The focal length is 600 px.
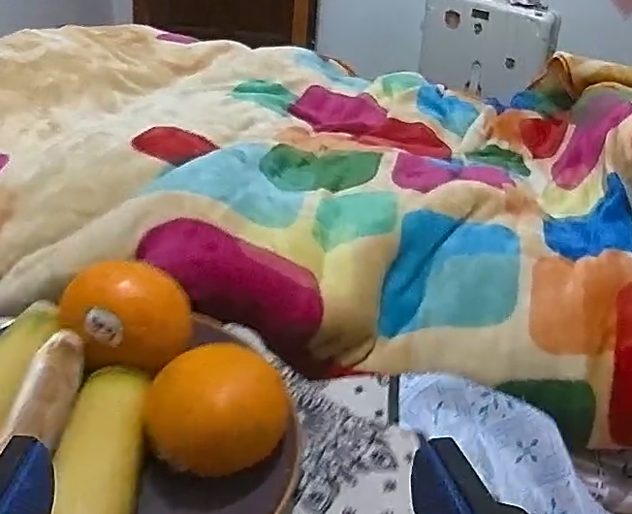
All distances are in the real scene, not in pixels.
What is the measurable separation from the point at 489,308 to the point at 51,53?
0.658 m

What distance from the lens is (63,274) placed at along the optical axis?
0.460 m

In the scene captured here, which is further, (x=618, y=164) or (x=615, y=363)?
(x=618, y=164)

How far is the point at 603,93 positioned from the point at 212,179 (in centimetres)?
58.1

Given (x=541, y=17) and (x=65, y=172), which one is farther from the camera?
(x=541, y=17)

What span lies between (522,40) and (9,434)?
5.165ft

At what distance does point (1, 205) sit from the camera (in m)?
0.523

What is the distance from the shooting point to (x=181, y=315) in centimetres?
28.1

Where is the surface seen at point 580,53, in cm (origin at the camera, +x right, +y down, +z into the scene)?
(88.7, -67.1, 177.2)

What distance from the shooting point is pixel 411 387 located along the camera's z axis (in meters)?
0.374

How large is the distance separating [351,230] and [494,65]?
120.5cm

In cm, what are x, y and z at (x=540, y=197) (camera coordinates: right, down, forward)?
(28.9, -7.8, 73.2)

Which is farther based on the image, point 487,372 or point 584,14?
point 584,14

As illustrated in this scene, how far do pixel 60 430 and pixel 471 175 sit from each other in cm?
53.8

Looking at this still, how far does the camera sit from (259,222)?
0.506m

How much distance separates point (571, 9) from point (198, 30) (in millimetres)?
1652

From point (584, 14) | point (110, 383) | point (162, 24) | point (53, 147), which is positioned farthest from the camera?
point (162, 24)

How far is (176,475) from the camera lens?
24.6cm

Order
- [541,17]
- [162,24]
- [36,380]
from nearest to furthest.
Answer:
[36,380], [541,17], [162,24]

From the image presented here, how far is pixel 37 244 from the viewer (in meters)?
0.500

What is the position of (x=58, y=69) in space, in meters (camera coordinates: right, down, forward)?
(-0.340, -0.261, 0.734)

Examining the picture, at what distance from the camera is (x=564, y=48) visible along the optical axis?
178.0cm

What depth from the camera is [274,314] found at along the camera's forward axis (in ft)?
1.446
